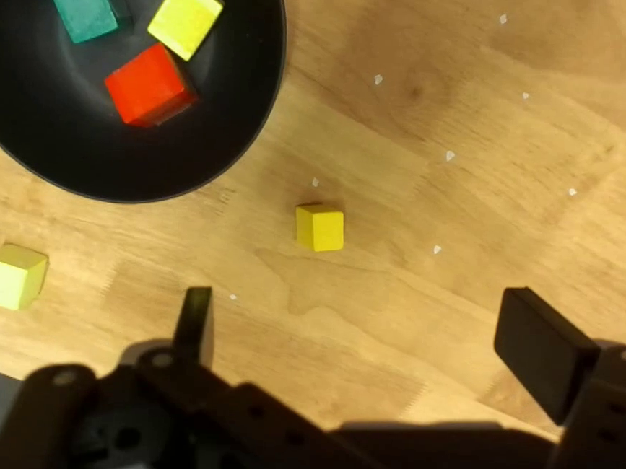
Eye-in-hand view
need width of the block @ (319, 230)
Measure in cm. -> Something like 3.4 centimetres.
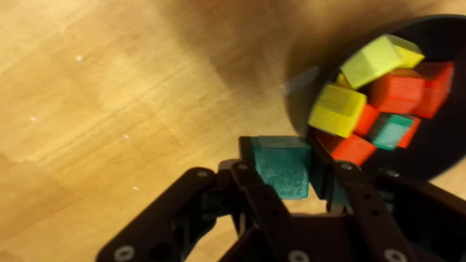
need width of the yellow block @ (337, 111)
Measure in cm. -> Something like 3.8 centimetres.
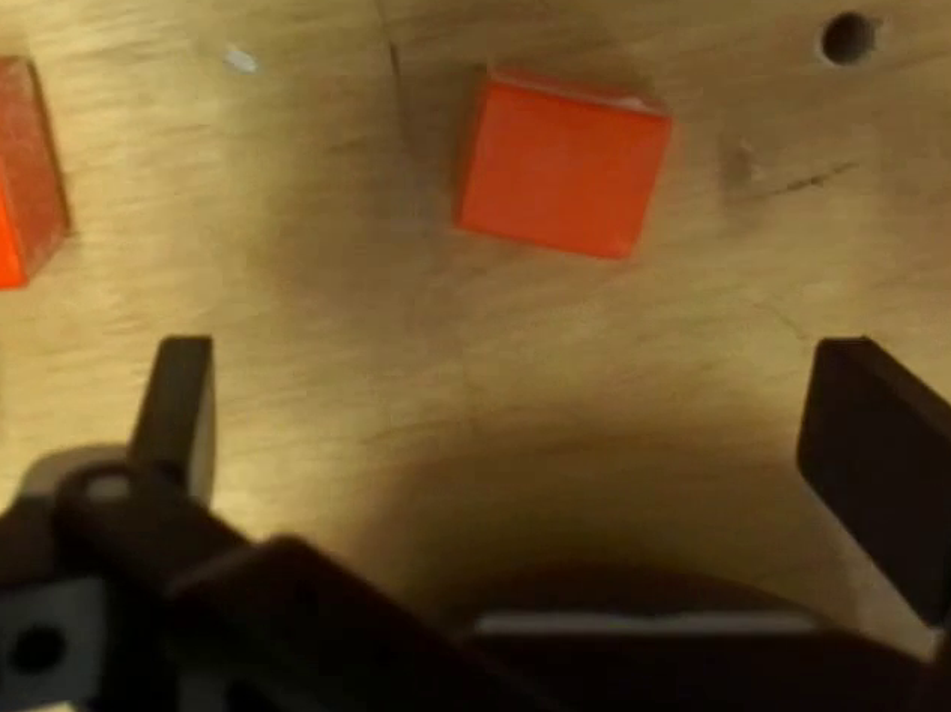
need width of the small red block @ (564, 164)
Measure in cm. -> Something like 3.4 centimetres.
